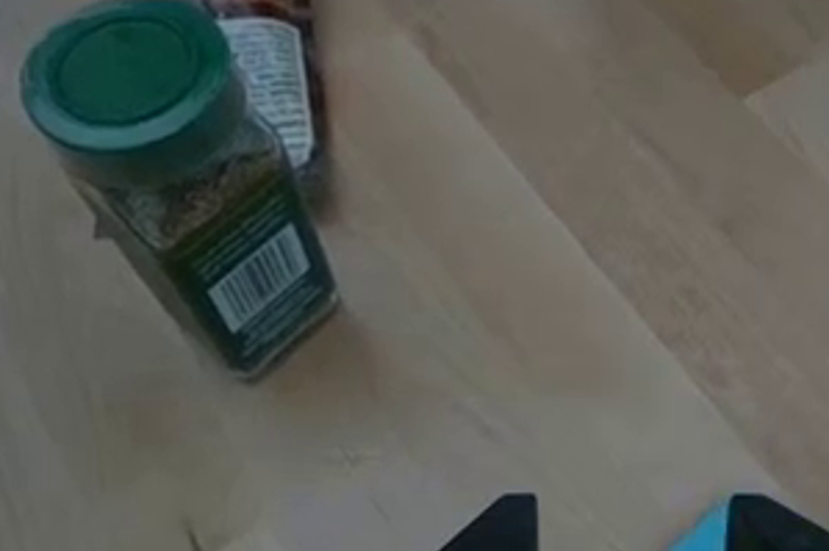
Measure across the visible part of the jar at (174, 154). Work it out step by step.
Real size ≈ 10.8 cm
Endpoints: (86, 9), (291, 345)
Size in pixels = √((291 - 86)² + (345 - 9)²) = 394 px
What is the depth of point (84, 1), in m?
0.345
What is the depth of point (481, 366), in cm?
28.4
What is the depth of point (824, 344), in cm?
29.0
